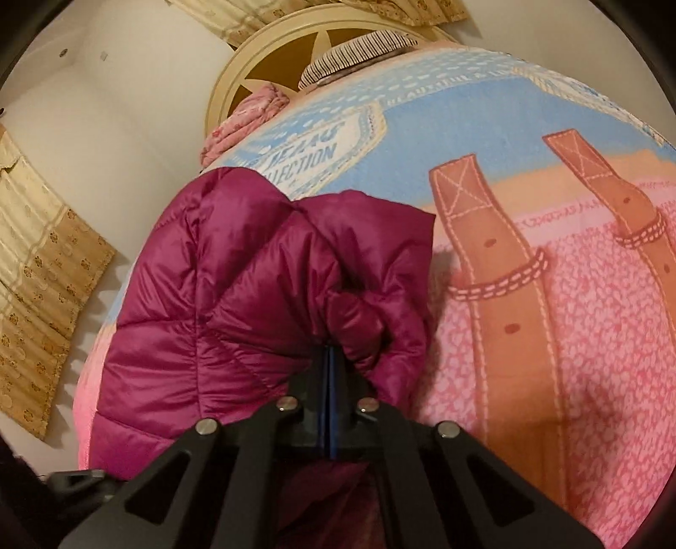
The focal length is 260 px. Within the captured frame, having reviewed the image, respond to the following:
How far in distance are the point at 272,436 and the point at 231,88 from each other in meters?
1.954

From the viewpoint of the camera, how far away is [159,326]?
0.107 metres

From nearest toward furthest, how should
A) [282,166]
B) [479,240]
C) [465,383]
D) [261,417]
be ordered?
[261,417]
[465,383]
[479,240]
[282,166]

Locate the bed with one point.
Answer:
[592,338]

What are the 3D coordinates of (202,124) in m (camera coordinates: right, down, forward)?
(-0.971, -1.255, 1.523)

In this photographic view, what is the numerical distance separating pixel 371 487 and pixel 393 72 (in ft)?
2.818

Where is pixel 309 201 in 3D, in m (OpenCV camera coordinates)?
(-0.010, -0.044, 0.126)

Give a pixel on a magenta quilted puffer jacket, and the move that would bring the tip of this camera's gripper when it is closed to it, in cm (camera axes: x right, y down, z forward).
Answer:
(237,304), offset (-4.0, -2.9, -2.3)

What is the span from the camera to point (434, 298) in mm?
132

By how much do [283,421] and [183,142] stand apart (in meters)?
2.320

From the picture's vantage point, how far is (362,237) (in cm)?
11.0

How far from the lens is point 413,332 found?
10.3cm

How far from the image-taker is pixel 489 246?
12.7 cm

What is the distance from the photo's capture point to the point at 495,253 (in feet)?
0.401

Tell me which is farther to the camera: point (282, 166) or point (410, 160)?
point (282, 166)

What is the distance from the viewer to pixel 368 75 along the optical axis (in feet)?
2.196

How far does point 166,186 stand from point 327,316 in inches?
95.73

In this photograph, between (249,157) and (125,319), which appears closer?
(125,319)

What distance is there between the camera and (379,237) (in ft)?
0.356
